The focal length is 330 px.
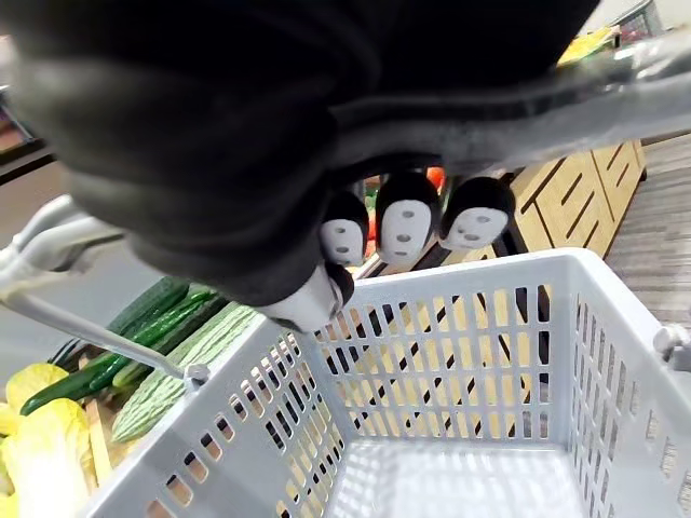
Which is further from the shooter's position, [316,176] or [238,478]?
[238,478]

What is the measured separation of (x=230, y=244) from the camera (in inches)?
2.52

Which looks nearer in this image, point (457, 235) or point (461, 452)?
point (457, 235)

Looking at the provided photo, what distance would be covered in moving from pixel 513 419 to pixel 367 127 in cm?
32.3

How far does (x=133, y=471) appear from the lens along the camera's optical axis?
165 mm

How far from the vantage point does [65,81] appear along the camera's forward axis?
0.137 feet

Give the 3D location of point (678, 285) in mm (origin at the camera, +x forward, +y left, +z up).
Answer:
(1153, -1233, -51)

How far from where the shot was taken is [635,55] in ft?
0.197

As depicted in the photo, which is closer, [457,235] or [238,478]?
[457,235]

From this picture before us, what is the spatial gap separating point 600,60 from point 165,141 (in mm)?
80

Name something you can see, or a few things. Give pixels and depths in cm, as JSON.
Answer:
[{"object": "handle", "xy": [43, 246], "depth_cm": 11.8}]

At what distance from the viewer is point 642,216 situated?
1.530 metres

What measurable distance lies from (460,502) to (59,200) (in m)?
0.349

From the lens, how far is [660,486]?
12.0 cm

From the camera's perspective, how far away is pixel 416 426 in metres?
0.331

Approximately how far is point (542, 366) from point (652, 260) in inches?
60.34

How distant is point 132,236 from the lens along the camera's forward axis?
6.3 cm

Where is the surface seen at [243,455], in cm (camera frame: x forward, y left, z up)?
(23.1, 6.6, -13.1)
